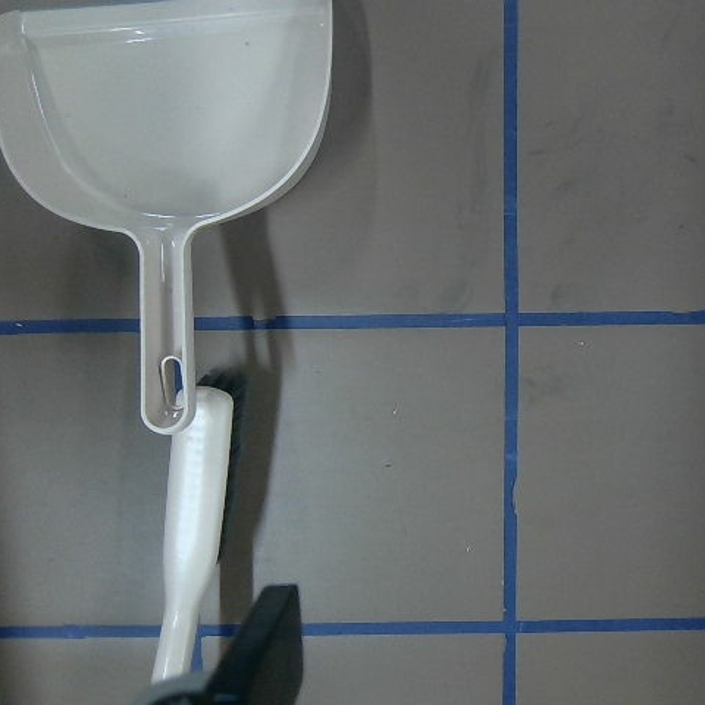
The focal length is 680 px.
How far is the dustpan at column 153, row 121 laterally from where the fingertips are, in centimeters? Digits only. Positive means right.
-22.7
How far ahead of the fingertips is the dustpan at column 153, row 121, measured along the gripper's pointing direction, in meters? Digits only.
0.337
